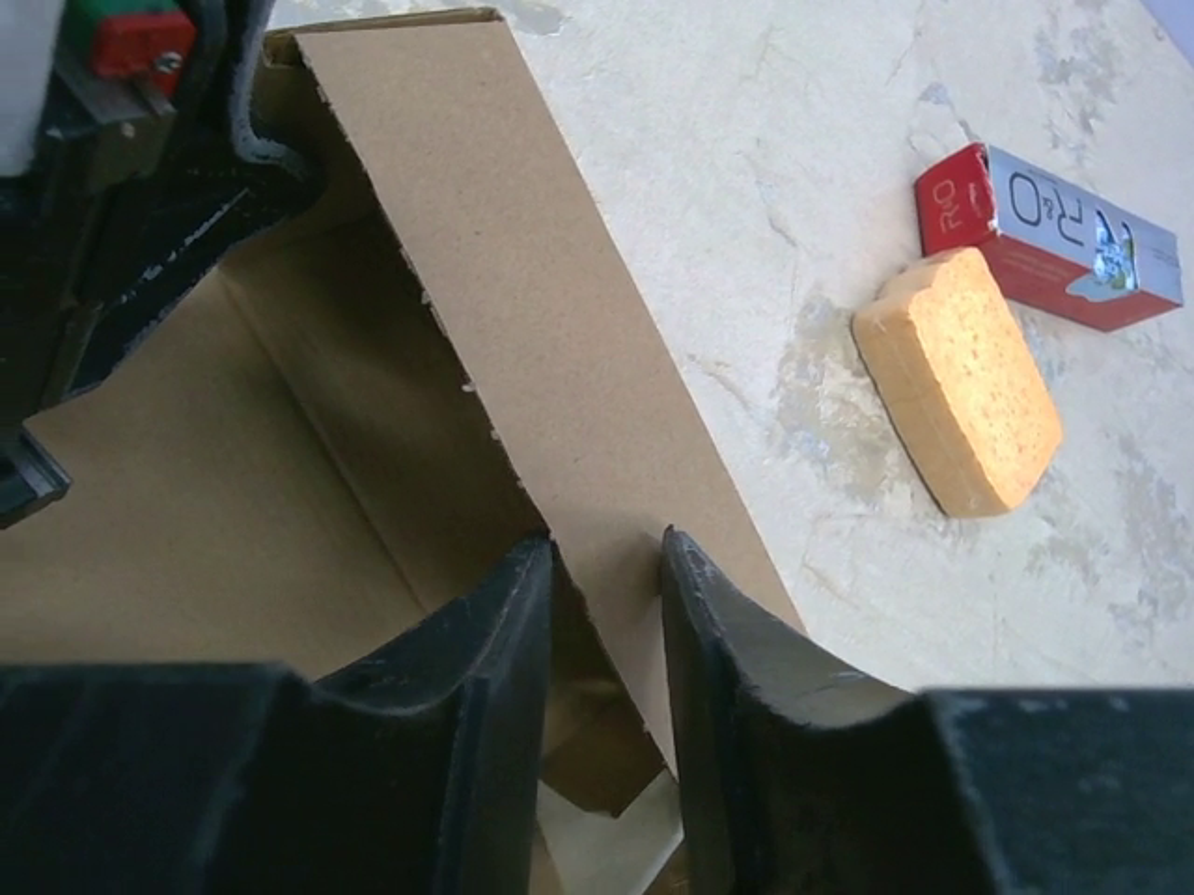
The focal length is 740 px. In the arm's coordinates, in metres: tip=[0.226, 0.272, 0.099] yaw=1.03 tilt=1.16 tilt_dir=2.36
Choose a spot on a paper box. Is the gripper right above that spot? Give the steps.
Paper box: at (346, 427)
Where the gripper would land: (605, 547)
Error right in the picture ≈ -0.041 m
Error up in the picture ≈ 0.039 m
Picture right, in the arm's axes = (cos(yaw), sin(yaw)) = (cos(1.03), sin(1.03)) = (0.515, 0.857)
Picture up, in the arm's axes = (-sin(yaw), cos(yaw)) = (-0.857, 0.515)
Move = error right × picture right + error up × picture up = -0.041 × (0.515, 0.857) + 0.039 × (-0.857, 0.515) = (-0.055, -0.015) m
New position = tip + move = (0.226, 0.272) + (-0.055, -0.015) = (0.171, 0.257) m
Distance to move = √((-0.055)² + (-0.015)²) = 0.057 m
Lined up (within 0.02 m)? 0.057 ≥ 0.02, so no
